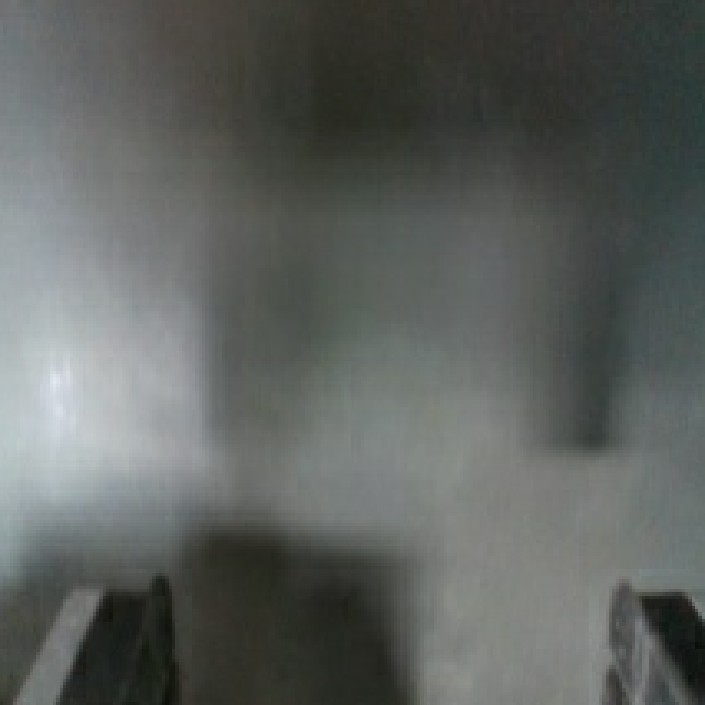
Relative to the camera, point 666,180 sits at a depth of 3.3 in.
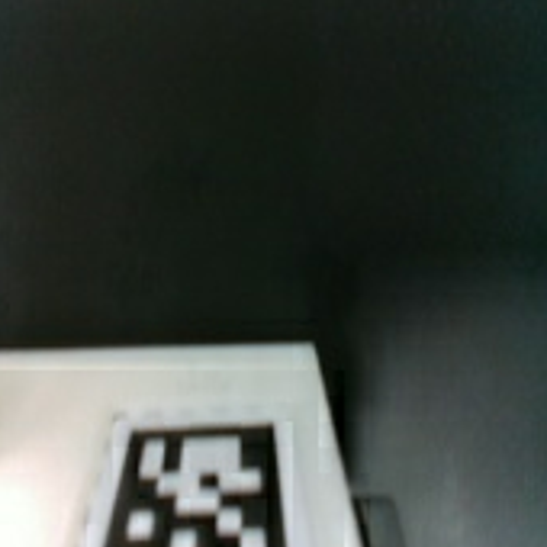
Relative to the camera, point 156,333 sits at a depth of 3.4 in.
